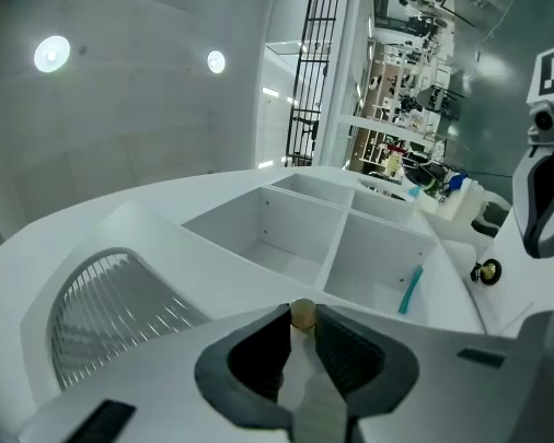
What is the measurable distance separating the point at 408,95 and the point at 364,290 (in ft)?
14.402

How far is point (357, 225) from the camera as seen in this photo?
0.466 m

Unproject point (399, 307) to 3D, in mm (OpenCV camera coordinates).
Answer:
(394, 290, 415)

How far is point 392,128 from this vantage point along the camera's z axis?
2729mm

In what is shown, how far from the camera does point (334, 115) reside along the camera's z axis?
3.316m

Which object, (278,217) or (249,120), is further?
(249,120)

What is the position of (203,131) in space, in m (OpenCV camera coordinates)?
(-1.851, -2.176, 3.664)

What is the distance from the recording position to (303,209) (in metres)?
0.528

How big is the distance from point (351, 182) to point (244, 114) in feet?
13.087

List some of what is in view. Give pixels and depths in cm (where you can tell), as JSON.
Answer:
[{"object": "door", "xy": [116, 309]}, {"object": "teal stick", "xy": [411, 289], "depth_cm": 41.1}, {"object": "small brass-coloured knob", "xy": [303, 315], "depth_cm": 9.9}]

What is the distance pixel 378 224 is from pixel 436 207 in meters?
1.120

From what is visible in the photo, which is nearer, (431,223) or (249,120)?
(431,223)

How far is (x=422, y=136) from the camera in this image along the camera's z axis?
2395mm

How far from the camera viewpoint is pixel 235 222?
0.507m

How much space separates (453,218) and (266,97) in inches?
189.70

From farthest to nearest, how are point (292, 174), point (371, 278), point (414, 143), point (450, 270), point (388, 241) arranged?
point (414, 143)
point (292, 174)
point (371, 278)
point (388, 241)
point (450, 270)

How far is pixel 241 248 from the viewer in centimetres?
58.2

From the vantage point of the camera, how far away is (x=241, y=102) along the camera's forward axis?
12.614ft
